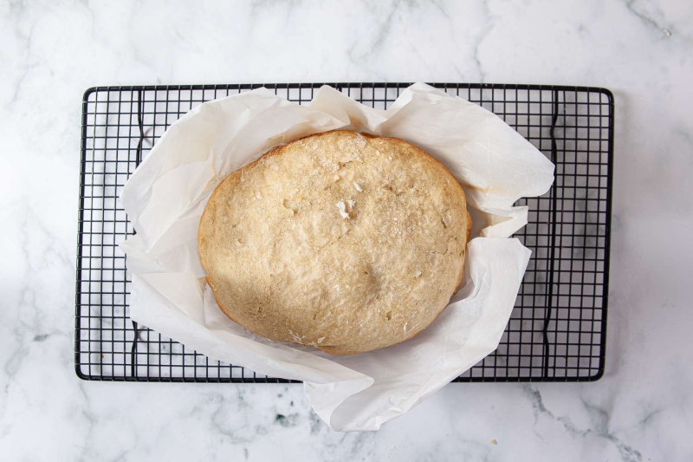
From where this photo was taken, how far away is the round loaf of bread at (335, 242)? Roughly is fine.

About 0.55 metres.

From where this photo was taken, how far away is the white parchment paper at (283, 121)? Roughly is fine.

About 0.57 metres.

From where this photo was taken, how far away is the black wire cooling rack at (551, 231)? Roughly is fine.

About 0.67 metres.

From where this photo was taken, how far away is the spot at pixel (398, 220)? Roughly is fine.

About 0.55 metres.

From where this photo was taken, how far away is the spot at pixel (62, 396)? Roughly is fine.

About 0.69 metres.

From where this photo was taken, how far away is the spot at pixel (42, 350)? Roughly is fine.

About 0.69 metres.

